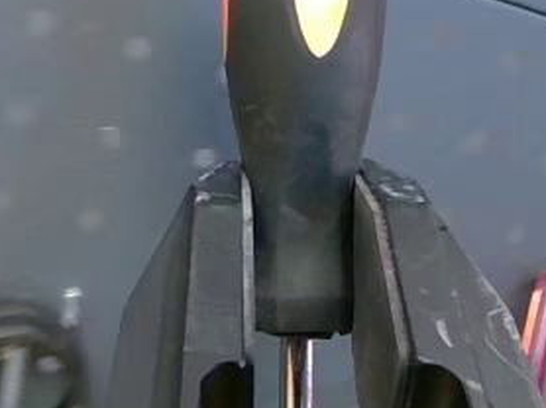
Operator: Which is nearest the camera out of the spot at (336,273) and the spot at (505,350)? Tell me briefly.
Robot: The spot at (505,350), by the look of it.
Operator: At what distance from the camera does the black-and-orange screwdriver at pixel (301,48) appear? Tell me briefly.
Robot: The depth is 0.108m.
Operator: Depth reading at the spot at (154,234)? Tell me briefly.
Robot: Its depth is about 0.211m.
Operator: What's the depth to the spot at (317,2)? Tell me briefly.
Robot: The depth is 0.107m.
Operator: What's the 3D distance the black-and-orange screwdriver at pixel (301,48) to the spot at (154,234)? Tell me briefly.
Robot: I get 0.113m.
